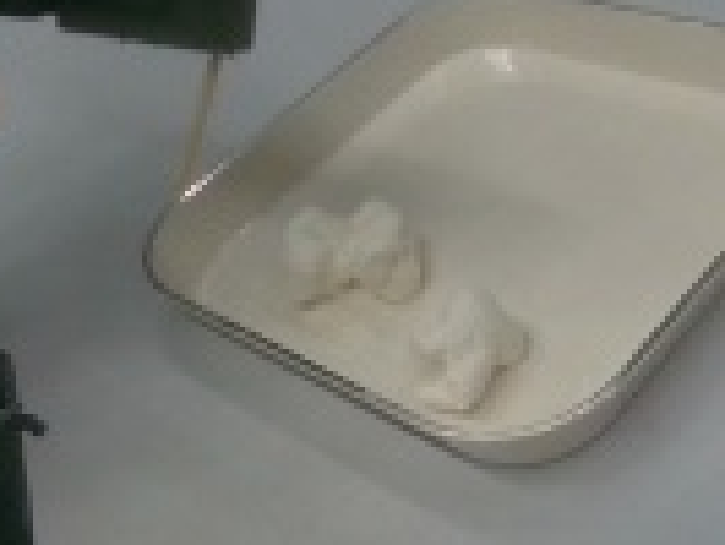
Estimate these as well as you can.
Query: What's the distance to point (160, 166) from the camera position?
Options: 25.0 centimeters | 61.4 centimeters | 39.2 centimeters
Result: 39.2 centimeters
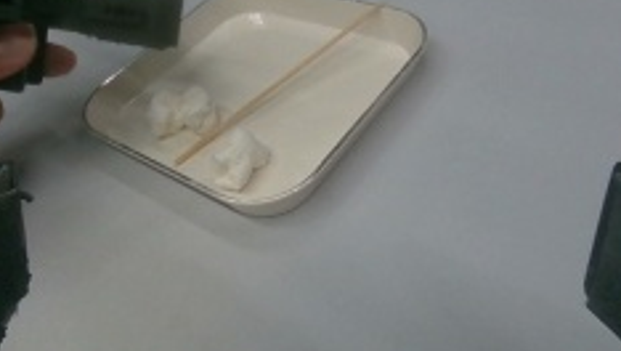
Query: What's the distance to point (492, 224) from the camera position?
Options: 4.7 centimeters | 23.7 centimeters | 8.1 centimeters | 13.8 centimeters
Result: 23.7 centimeters
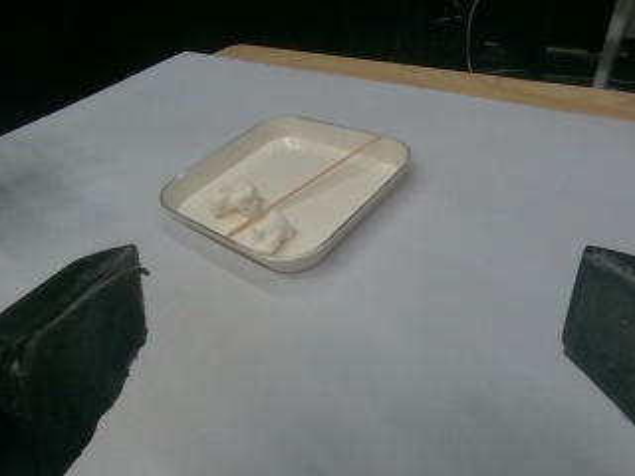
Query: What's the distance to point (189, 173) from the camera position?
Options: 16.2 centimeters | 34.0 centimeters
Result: 34.0 centimeters
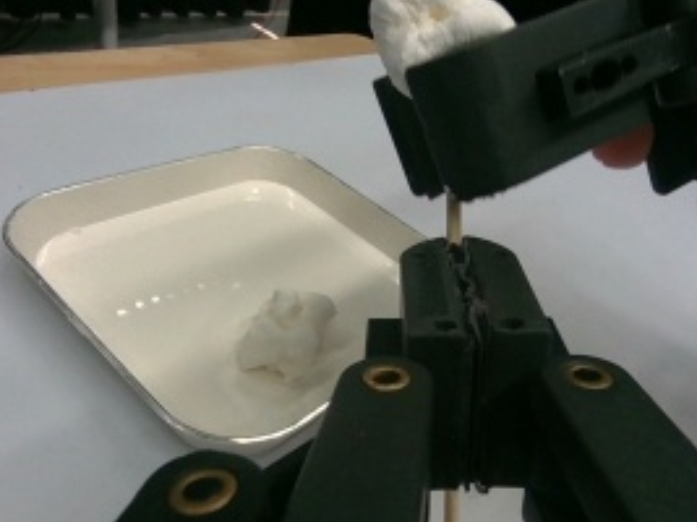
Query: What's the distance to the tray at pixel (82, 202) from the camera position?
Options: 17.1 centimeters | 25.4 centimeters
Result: 25.4 centimeters
